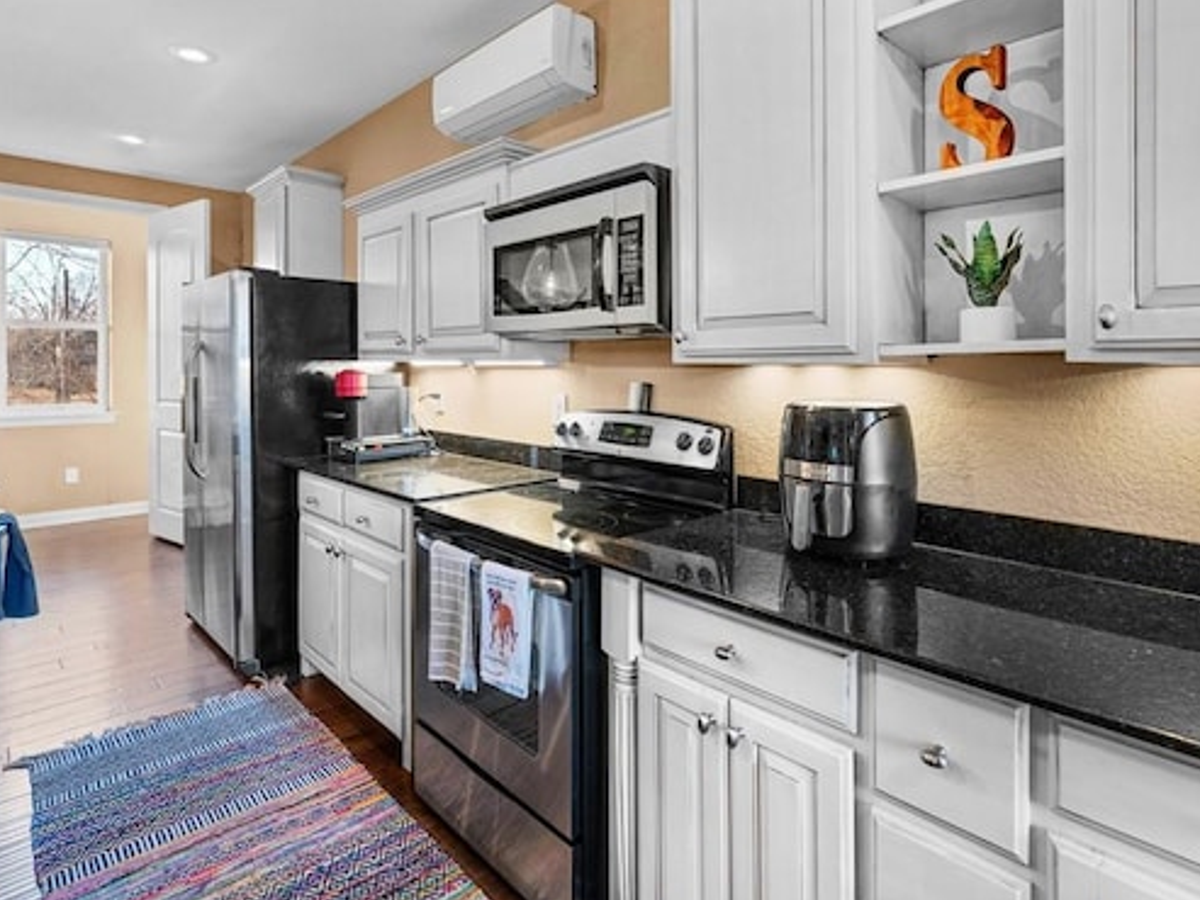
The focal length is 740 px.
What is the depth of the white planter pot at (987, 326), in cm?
144.8
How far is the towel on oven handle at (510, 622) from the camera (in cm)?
183.2
